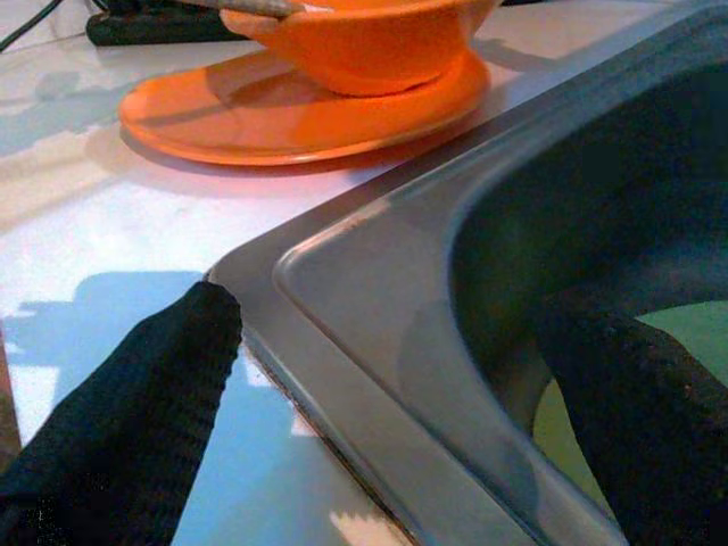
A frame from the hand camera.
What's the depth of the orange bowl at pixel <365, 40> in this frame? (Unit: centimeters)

23.0 cm or so.

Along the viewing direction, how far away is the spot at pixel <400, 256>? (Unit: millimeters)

It's 172 mm away.

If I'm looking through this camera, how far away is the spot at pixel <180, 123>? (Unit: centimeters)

The spot at pixel <180, 123> sits about 28.3 cm away.

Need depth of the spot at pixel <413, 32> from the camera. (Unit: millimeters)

Looks like 229 mm.

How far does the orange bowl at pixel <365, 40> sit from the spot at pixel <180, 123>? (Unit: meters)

I get 0.130 m.

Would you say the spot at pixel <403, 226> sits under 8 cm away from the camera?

No

